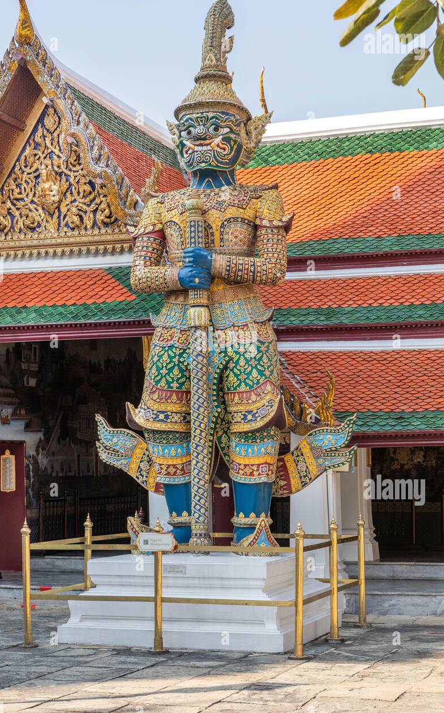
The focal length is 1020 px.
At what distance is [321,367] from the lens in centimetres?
1102

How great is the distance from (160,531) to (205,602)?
1131 millimetres

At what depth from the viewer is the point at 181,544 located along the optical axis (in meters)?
8.19

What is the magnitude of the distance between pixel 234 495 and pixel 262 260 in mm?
1946

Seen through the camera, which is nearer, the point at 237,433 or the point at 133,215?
the point at 237,433

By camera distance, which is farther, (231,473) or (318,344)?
(318,344)

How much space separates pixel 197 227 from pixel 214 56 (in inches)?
65.9

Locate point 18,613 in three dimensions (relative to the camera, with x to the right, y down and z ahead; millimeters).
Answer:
(-2062, 2606, 10322)

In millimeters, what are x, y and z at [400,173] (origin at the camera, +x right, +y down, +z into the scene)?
(2272, -2315, 12980)

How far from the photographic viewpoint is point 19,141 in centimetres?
1110

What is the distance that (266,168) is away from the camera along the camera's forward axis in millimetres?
13872

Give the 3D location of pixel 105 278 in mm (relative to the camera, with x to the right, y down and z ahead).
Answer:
(-1228, -820, 10757)

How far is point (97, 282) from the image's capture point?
1076cm

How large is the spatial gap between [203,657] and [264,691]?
132 cm

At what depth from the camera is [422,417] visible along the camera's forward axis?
10.1 metres

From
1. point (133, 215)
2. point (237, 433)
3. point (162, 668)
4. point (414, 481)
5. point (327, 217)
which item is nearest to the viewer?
point (162, 668)

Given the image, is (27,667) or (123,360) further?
(123,360)

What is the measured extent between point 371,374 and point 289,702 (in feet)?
18.0

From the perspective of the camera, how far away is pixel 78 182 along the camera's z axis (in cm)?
1072

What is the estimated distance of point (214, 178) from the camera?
885cm

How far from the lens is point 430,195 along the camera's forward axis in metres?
12.5

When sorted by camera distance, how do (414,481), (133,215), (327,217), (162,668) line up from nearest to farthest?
(162,668) < (133,215) < (327,217) < (414,481)

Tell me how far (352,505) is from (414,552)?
1.82m
